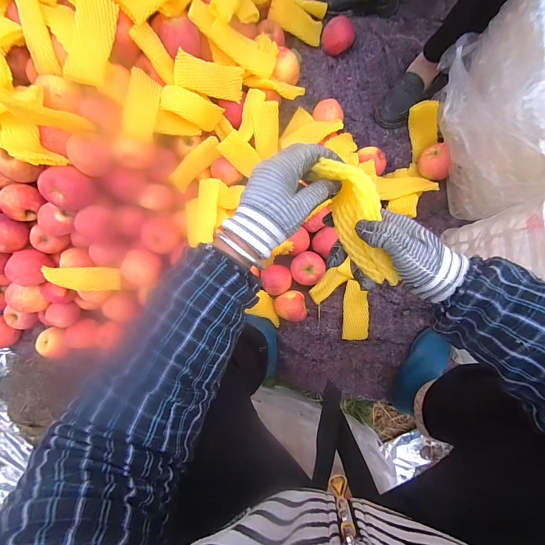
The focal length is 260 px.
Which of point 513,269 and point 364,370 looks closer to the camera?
point 513,269

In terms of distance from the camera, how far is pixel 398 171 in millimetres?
661

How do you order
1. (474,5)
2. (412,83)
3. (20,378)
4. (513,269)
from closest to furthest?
1. (513,269)
2. (474,5)
3. (412,83)
4. (20,378)

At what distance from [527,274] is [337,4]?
889 millimetres

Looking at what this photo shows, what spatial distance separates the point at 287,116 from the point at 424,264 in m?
0.64

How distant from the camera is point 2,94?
426 mm

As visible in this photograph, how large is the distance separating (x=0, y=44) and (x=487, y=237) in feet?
3.24

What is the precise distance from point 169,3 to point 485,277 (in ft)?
2.49

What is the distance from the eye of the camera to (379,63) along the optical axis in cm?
73.3

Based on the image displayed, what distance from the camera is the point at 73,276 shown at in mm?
609

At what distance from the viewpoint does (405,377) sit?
636 millimetres

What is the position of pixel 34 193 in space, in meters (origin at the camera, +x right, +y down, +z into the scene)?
(-0.506, -0.168, 0.562)

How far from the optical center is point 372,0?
0.72 m

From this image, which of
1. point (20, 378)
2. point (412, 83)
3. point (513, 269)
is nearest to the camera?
point (513, 269)

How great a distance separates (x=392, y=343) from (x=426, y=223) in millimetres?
324

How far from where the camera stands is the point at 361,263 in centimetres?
26.2

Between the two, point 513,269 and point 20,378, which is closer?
point 513,269

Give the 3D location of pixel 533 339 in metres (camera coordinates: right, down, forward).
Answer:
(0.199, 0.051, 0.202)

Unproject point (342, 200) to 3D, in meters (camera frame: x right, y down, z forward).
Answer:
(0.069, -0.071, 0.260)

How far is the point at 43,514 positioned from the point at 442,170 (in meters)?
0.83

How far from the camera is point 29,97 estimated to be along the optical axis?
466 mm

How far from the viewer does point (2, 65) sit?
46.3cm
